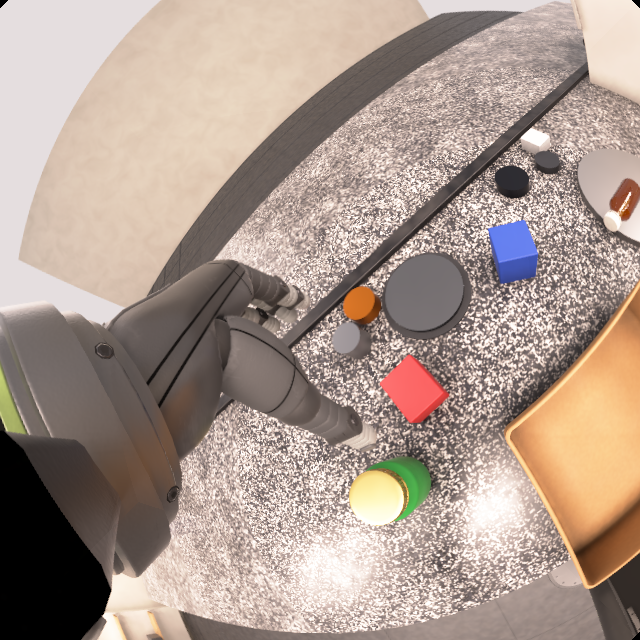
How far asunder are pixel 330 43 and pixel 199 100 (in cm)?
240.5

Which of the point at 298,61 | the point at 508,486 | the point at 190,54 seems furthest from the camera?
the point at 298,61

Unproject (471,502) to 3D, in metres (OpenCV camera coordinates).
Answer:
(0.170, 0.204, 0.219)

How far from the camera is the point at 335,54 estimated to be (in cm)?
300.8

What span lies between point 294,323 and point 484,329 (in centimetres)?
31.8

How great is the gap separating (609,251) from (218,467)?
76.8cm

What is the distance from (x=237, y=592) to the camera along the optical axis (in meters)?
0.336

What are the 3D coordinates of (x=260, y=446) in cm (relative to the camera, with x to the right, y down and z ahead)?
(-10.6, 22.6, 43.7)

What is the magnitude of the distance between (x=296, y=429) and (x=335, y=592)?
281 mm

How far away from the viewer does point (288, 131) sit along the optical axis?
333.7 cm

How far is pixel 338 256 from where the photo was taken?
47.6cm

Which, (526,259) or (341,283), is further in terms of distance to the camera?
(341,283)

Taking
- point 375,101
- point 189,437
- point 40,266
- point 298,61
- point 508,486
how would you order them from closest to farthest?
point 189,437 < point 508,486 < point 375,101 < point 298,61 < point 40,266

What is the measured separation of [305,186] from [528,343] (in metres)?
0.609

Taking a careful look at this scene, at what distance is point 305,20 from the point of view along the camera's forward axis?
7.824ft

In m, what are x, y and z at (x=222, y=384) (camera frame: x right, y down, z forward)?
(-0.029, 0.019, 0.075)

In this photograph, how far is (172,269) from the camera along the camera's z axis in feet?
13.856

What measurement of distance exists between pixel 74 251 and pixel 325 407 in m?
5.992

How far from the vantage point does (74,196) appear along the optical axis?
2.918 meters

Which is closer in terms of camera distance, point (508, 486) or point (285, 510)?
point (508, 486)

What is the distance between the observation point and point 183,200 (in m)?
4.041

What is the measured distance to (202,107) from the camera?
3.032 metres

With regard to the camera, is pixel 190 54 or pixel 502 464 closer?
pixel 502 464
